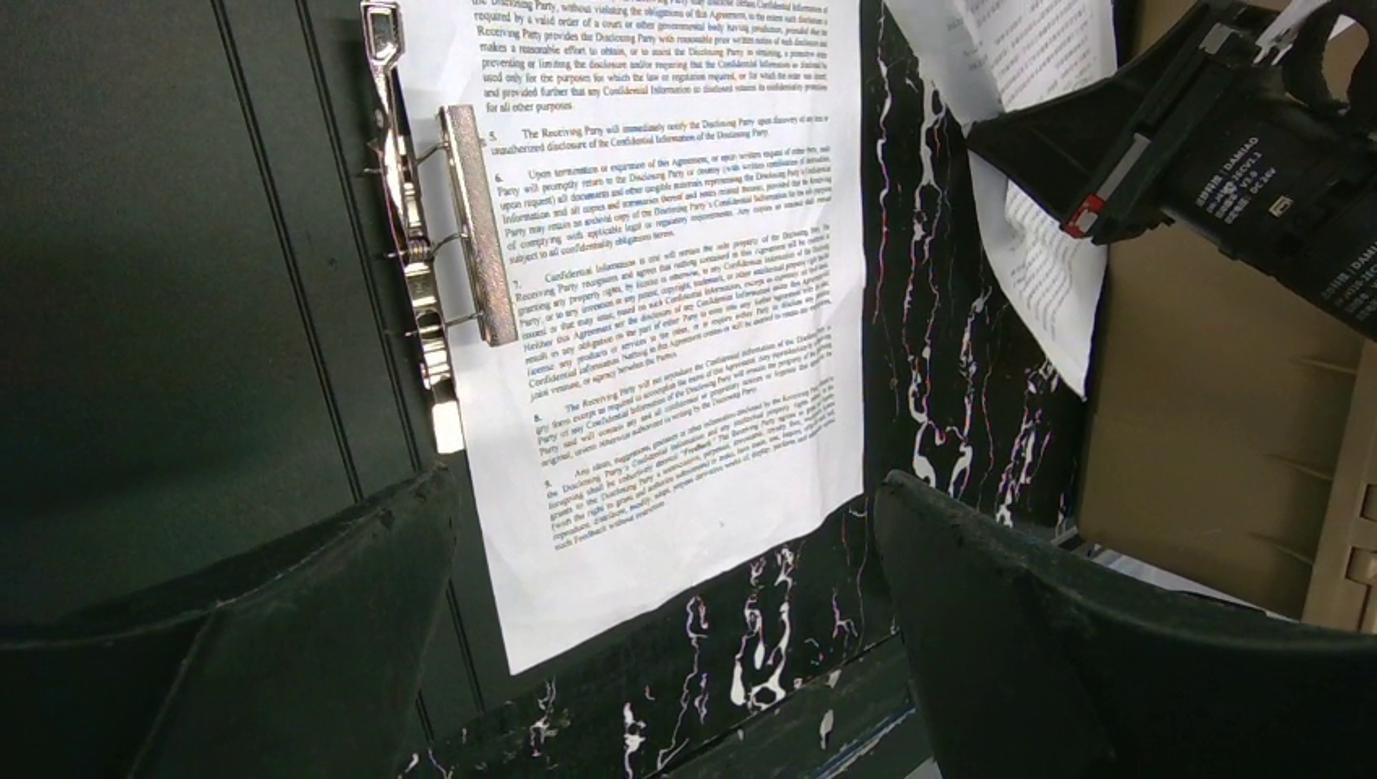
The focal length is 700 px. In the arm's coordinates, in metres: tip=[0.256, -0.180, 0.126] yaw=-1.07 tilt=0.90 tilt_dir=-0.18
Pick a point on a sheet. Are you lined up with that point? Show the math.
Sheet: at (661, 417)
Going straight down, the gripper lands at: (465, 393)
Offset right in the picture ~ 0.081 m
Offset up in the picture ~ -0.021 m
Picture right, in the arm's axes = (cos(yaw), sin(yaw)) = (cos(-1.07), sin(-1.07)) = (0.480, -0.877)
Picture up, in the arm's axes = (-sin(yaw), cos(yaw)) = (0.877, 0.480)
Move = offset right * picture right + offset up * picture up = 0.081 * (0.480, -0.877) + (-0.021) * (0.877, 0.480) = (0.020, -0.081) m
Target = tip + move = (0.256, -0.180) + (0.020, -0.081) = (0.276, -0.261) m
Distance to move = sqrt(0.020**2 + (-0.081)**2) = 0.083 m
Lined up (within 0.02 m)? 0.083 >= 0.02, so no
